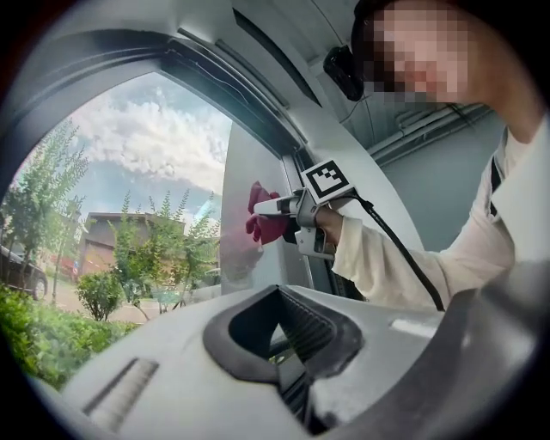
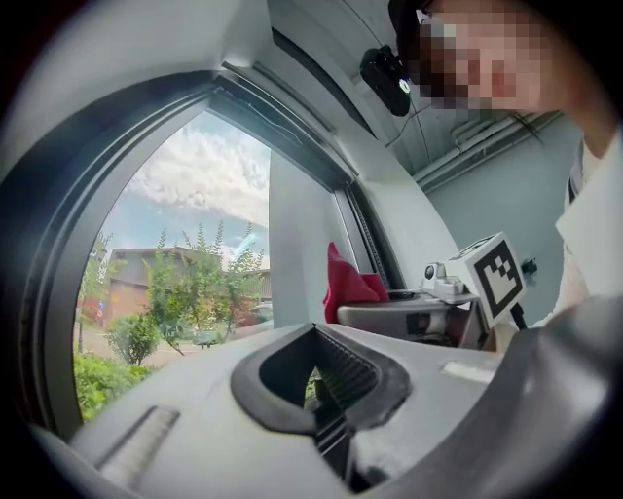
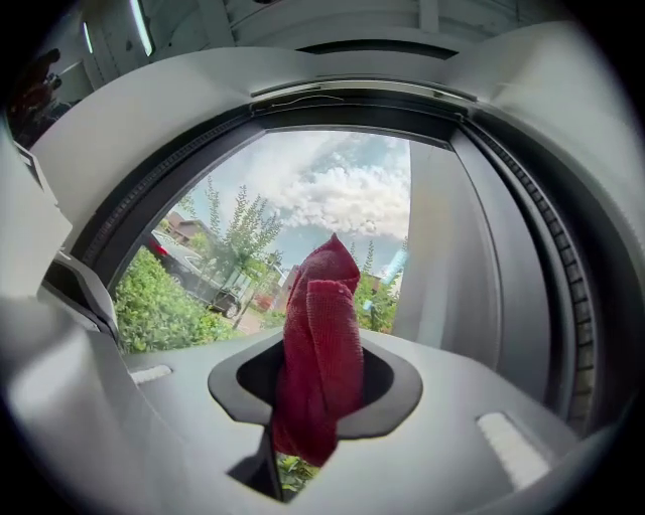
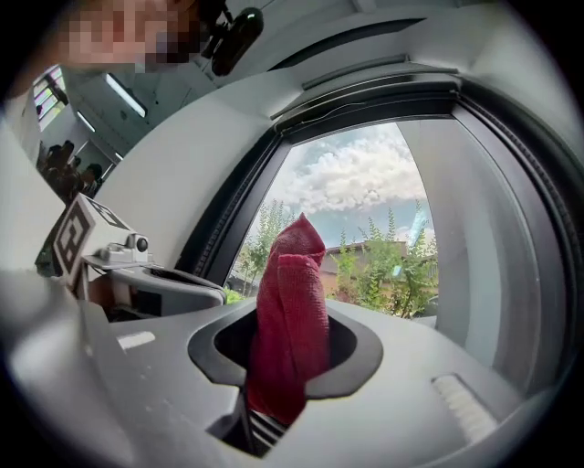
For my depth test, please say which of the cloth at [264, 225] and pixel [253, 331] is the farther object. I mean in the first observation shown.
The cloth at [264, 225]
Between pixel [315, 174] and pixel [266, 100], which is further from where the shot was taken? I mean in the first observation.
Pixel [266, 100]
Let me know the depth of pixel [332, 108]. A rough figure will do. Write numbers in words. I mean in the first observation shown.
Forty-one inches
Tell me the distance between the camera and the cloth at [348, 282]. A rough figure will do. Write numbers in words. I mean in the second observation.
Six inches
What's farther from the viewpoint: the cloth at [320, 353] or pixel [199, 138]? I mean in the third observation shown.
Pixel [199, 138]
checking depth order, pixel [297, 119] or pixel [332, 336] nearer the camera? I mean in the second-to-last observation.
Pixel [332, 336]
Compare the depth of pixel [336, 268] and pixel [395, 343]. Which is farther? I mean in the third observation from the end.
Pixel [336, 268]
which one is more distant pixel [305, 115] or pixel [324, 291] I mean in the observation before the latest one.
Pixel [305, 115]
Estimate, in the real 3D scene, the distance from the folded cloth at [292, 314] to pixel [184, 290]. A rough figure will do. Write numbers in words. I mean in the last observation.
Three inches
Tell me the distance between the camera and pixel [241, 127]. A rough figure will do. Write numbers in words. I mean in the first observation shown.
Nineteen inches
